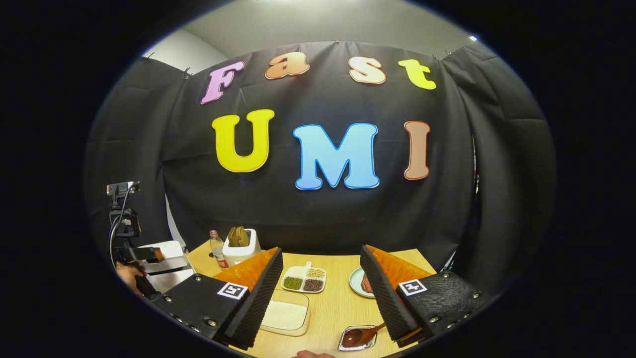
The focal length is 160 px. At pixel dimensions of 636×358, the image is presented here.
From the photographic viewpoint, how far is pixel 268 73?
0.613 meters

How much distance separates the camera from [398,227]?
2.224ft

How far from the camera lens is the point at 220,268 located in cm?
48.6

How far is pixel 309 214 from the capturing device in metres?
0.683

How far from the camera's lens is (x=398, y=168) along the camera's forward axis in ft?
2.114

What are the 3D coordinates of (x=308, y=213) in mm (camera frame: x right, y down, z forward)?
(-47, 154, 683)

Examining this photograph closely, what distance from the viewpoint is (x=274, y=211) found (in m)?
0.687

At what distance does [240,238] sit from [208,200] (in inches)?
14.17

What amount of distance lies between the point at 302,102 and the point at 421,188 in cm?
70.9

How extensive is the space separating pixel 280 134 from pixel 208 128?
0.409 meters

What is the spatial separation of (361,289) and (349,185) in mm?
474

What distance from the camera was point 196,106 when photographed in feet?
1.905

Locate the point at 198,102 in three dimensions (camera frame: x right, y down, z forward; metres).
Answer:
(-0.673, -0.501, 0.582)

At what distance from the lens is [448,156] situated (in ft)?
1.928

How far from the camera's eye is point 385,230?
68.3cm

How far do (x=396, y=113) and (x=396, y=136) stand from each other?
0.135 meters

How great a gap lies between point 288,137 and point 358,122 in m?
0.314

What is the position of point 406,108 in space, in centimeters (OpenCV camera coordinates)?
(41.8, -40.1, 60.2)
